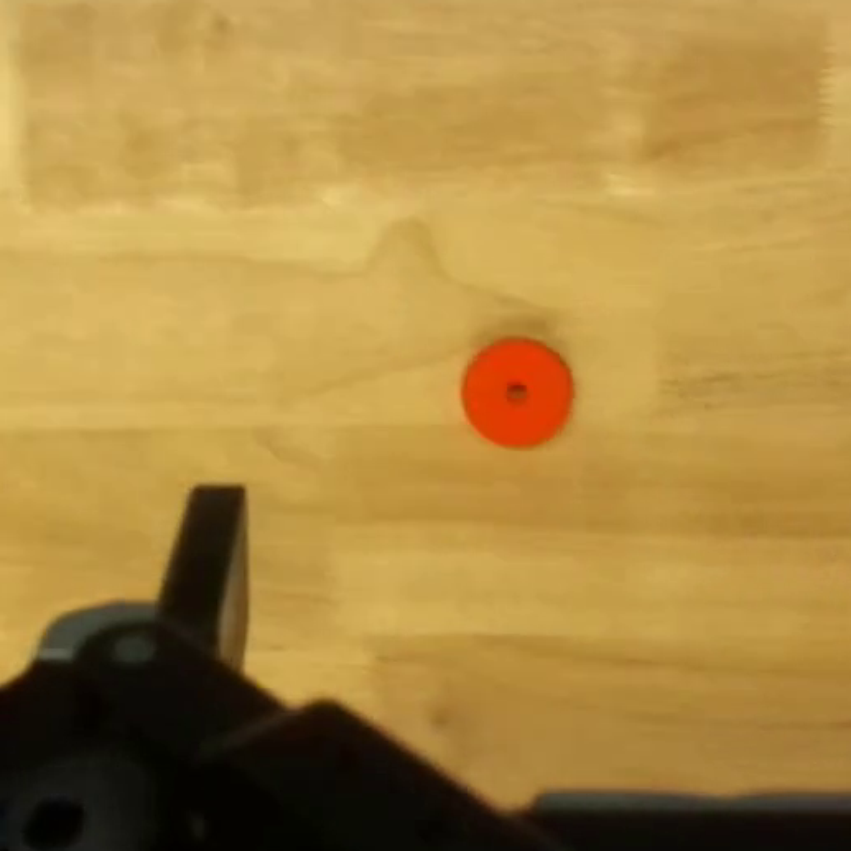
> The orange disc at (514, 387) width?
3.7 cm
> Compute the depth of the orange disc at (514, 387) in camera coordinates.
40.7 cm
